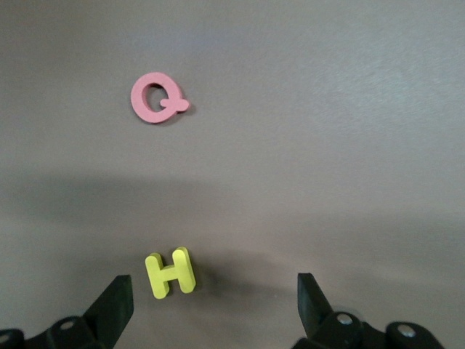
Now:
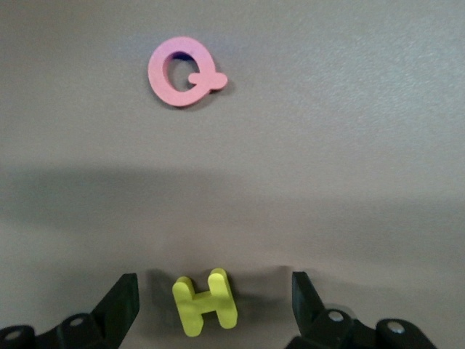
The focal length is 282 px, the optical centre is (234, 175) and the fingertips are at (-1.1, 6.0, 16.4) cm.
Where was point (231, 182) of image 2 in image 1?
[197, 185]
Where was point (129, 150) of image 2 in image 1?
[115, 156]
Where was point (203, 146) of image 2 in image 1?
[172, 153]
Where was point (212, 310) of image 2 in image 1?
[175, 278]
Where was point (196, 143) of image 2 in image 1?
[167, 151]
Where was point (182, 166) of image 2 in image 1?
[156, 168]
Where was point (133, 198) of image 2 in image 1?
[118, 194]
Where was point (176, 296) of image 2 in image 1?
[147, 266]
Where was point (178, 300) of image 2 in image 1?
[149, 270]
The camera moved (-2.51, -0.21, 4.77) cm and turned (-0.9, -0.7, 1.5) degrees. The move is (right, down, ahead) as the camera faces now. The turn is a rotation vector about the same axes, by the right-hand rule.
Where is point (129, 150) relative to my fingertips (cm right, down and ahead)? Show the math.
In image 1: (115, 156)
Lens distortion: small
With the camera's turn undone = (115, 156) rotated by (0.9, 0.7, -1.5) degrees = (118, 155)
Parallax in x = 118 - 129 = -11 px
Pixels from centre = 118 - 234 = -116 px
Depth = (focal length · move right - pixels from centre · move ahead) / parallax = (282 · (-2.51) - (-116) · 4.77) / (-11) = (-707.82 - (-553.32)) / (-11) = -154.5 / (-11) = 14.0 cm
Right of the camera = (x - centre x) · depth / focal length = (129 - 234) · 14.0 / 282 = -5.2 cm
Down from the camera = (y - centre y) · depth / focal length = (150 - 175) · 14.0 / 282 = -1.2 cm
Offset = (right, down, depth) - fingertips = (-5.2, -1.2, 14.0) - (-1.1, 6.0, 16.4) = (-4.1, -7.2, -2.4) cm
Between the fingers? no
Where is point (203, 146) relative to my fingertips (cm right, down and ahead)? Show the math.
In image 1: (172, 153)
Lens distortion: small
With the camera's turn undone = (172, 153) rotated by (0.9, 0.7, -1.5) degrees = (175, 150)
Parallax in x = 175 - 203 = -28 px
Pixels from centre = 175 - 234 = -59 px
Depth = (focal length · move right - pixels from centre · move ahead) / parallax = (282 · (-2.51) - (-59) · 4.77) / (-28) = (-707.82 - (-281.43)) / (-28) = -426.39 / (-28) = 15.2 cm
Right of the camera = (x - centre x) · depth / focal length = (203 - 234) · 15.2 / 282 = -1.7 cm
Down from the camera = (y - centre y) · depth / focal length = (146 - 175) · 15.2 / 282 = -1.6 cm
Offset = (right, down, depth) - fingertips = (-1.7, -1.6, 15.2) - (-1.1, 6.0, 16.4) = (-0.6, -7.6, -1.2) cm
Between the fingers? no
